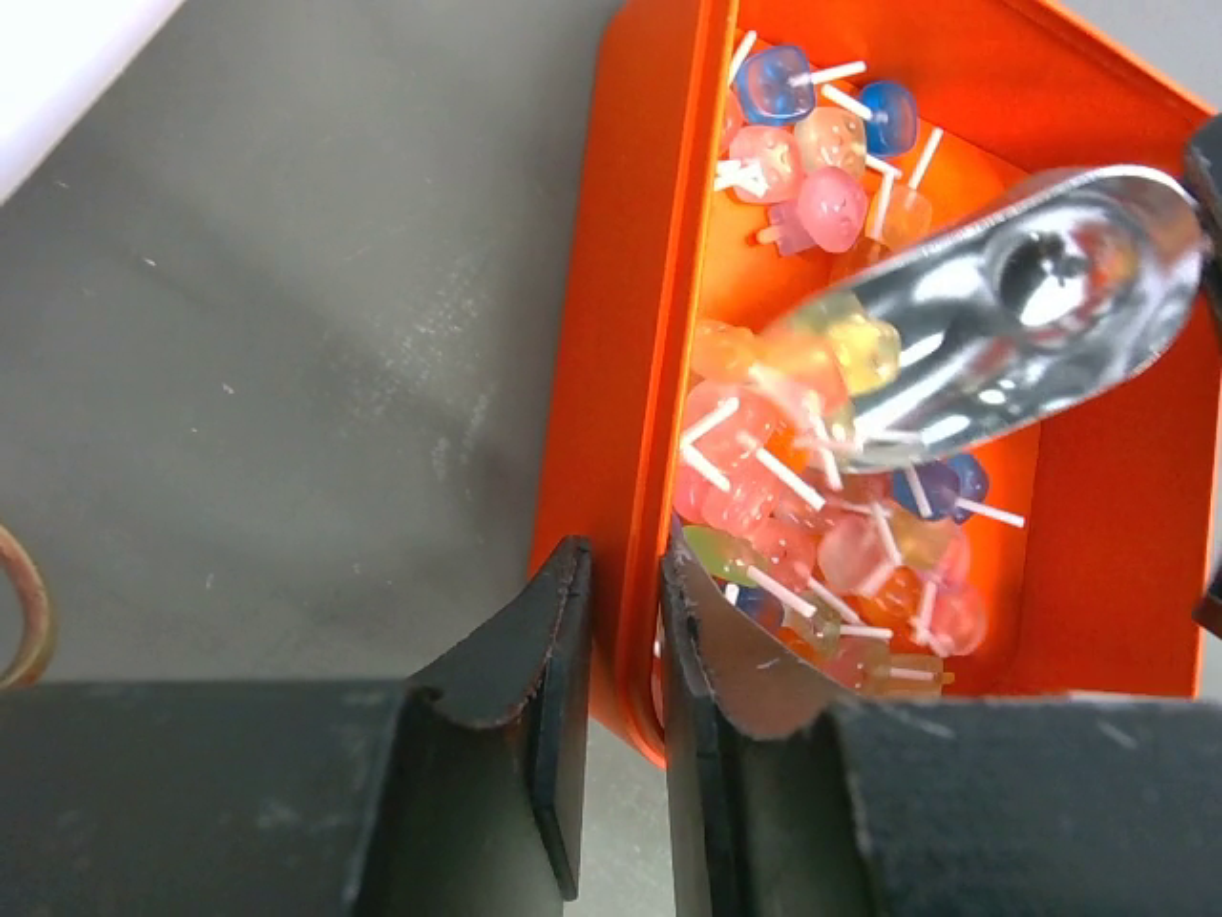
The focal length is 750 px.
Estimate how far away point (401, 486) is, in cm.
16.4
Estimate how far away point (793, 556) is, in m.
0.199
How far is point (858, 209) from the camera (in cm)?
20.8
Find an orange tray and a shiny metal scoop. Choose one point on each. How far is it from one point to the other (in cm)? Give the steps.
Orange tray: pixel (1093, 591), depth ≈ 23.4 cm
Shiny metal scoop: pixel (1051, 297), depth ≈ 17.7 cm
Gap across the image ≈ 9.3 cm
Depth gap = 23.4 - 17.7 = 5.7 cm
Distance = √(gap across the image² + depth gap²) = √(9.3² + 5.7²) = 10.9 cm
